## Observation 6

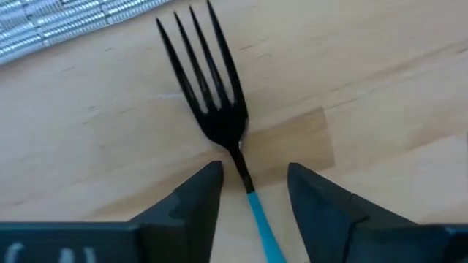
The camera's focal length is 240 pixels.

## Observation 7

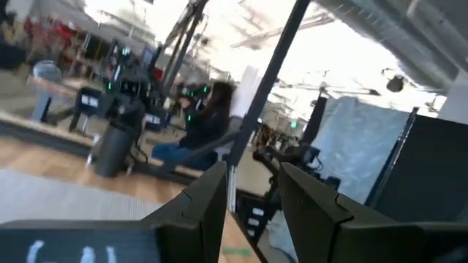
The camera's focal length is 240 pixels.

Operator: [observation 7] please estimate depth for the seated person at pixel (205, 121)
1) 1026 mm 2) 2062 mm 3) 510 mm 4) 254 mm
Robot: 2) 2062 mm
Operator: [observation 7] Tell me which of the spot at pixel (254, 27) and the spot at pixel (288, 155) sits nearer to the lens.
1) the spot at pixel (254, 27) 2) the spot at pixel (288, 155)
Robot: 2) the spot at pixel (288, 155)
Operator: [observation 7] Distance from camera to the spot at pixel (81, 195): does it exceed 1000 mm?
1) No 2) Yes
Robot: 1) No
